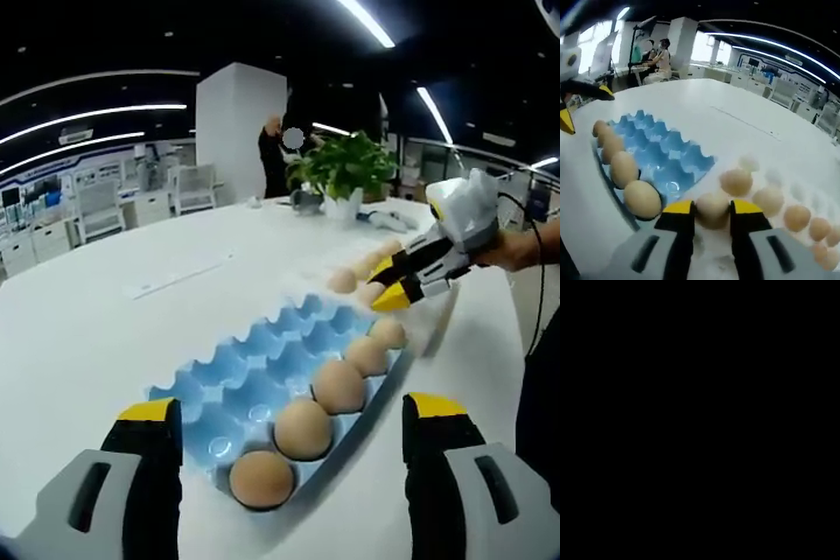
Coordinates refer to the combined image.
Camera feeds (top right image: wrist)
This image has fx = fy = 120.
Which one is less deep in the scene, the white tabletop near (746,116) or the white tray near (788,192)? The white tray is closest.
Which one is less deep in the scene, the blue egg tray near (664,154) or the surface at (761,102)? The blue egg tray near (664,154) is closest.
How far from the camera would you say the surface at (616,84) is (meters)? Estimated at 1.64 m.
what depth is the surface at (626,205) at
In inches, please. About 4 in from the camera.
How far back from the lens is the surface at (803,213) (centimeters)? 9 cm, roughly.
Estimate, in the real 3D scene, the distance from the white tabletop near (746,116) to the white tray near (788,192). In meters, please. I get 0.33 m.
